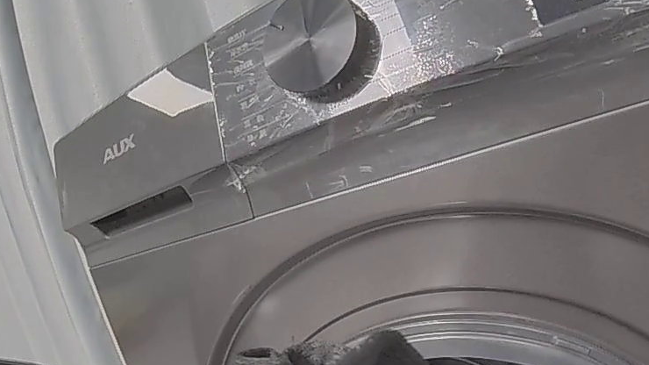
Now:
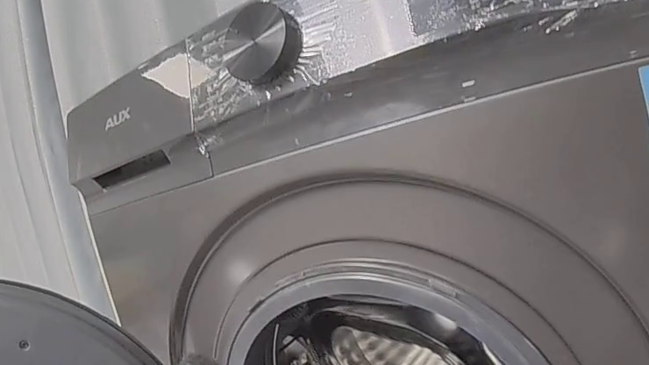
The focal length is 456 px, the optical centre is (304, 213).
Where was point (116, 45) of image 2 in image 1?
[102, 67]
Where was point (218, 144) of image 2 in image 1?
[259, 176]
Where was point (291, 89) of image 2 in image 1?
[364, 101]
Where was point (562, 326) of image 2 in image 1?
out of view
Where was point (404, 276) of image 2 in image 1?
[519, 332]
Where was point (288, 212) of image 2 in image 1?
[360, 260]
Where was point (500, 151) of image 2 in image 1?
[648, 172]
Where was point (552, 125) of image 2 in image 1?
out of view
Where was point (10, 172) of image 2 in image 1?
out of view
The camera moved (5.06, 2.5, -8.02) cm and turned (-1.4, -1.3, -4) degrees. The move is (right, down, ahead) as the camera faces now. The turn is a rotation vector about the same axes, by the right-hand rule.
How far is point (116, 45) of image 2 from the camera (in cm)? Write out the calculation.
Same point in image 1: (102, 67)
Lens distortion: too large to triangulate
Depth ≈ 102.1 cm
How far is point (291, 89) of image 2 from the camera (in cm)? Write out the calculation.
Same point in image 1: (364, 101)
Lens distortion: small
Without the rotation = (364, 101) rotated by (1.4, 1.3, 4) degrees = (383, 94)
Disparity in x = 383 - 291 = 92 px
Pixels from centre = 383 - 304 = 79 px
Depth = (focal length * move right - pixels from centre * move ahead) / disparity = (456 * 5.06 - 79 * (-8.02)) / 92 = (2307.36 - (-633.58)) / 92 = 2940.94 / 92 = 32.0 cm
